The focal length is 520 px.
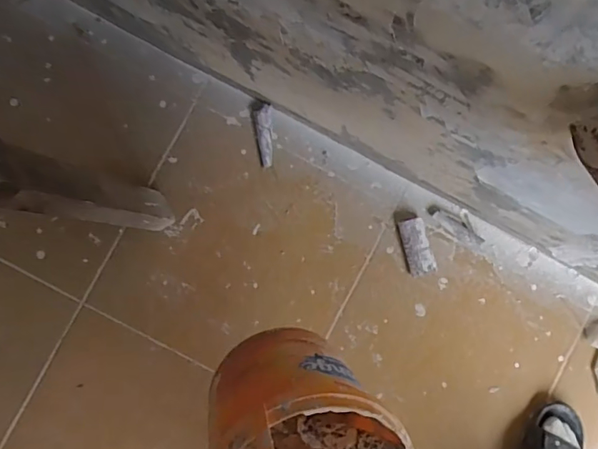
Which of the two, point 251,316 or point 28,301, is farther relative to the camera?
point 28,301

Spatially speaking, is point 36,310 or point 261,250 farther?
point 36,310

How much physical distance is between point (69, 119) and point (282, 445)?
70.4cm

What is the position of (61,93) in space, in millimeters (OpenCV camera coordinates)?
(-419, -233, 957)

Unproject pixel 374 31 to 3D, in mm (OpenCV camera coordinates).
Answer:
(67, -173, 457)

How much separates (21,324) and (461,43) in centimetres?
97.0

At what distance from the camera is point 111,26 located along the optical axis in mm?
949

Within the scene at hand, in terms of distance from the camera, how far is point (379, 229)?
0.91 metres

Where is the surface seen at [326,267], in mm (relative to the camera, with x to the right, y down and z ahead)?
(49, 75, 906)

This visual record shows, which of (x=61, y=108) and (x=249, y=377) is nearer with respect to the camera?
(x=249, y=377)

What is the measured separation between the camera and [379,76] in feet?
1.78

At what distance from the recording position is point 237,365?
48.2 cm

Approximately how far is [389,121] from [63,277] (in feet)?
2.08

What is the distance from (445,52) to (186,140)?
1.981ft

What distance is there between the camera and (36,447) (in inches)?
35.53

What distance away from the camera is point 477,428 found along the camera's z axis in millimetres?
870

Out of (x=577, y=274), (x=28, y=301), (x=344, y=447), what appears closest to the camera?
(x=344, y=447)

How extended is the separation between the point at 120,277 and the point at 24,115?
32.7 centimetres

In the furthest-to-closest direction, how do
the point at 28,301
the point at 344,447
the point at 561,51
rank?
the point at 28,301 > the point at 344,447 > the point at 561,51

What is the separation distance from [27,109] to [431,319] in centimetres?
79.6

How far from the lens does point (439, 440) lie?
871mm

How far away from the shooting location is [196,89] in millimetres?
937

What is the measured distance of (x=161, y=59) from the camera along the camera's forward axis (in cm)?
93.1
